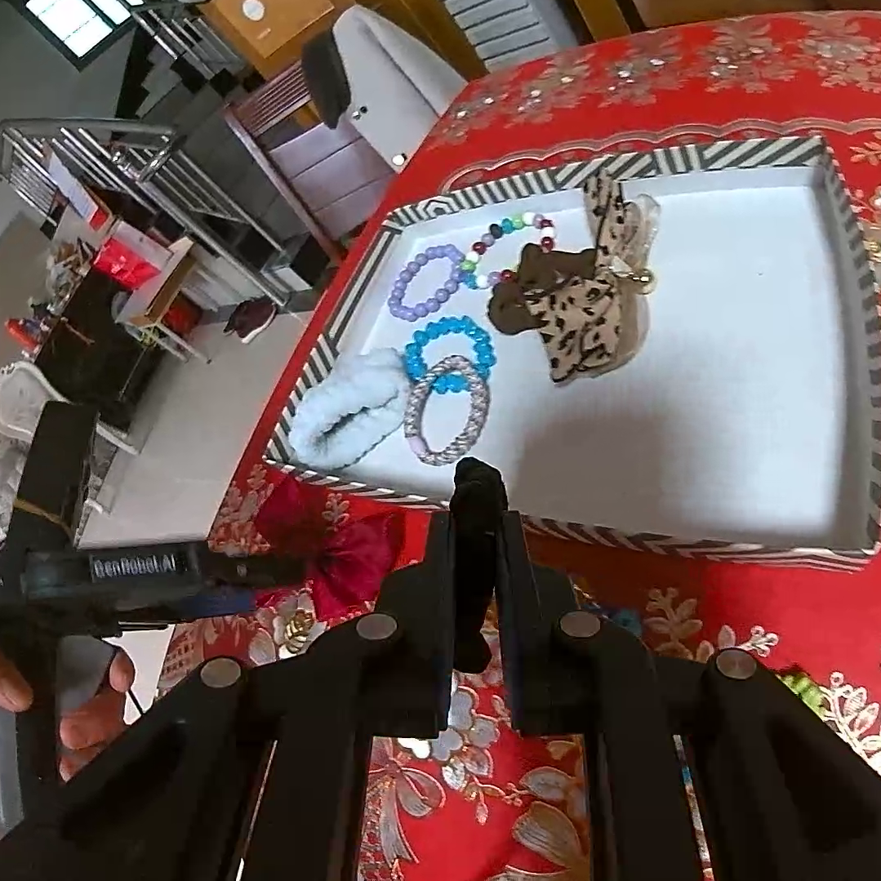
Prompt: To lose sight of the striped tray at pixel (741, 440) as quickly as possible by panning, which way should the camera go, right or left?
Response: Left

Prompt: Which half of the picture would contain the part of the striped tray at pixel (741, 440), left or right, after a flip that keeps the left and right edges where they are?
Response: Right

